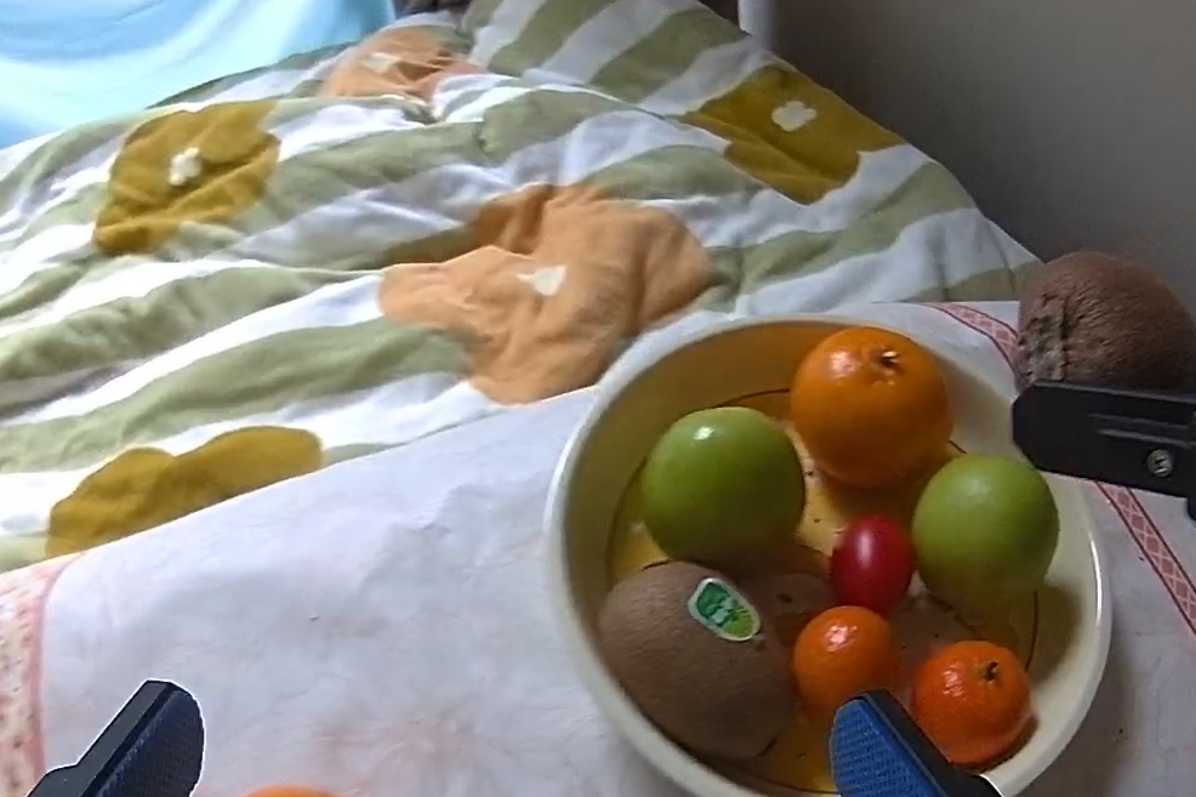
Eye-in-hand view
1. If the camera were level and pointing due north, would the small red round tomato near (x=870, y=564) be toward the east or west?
East.
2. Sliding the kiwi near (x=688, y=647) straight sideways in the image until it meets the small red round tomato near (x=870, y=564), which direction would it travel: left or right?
Right.
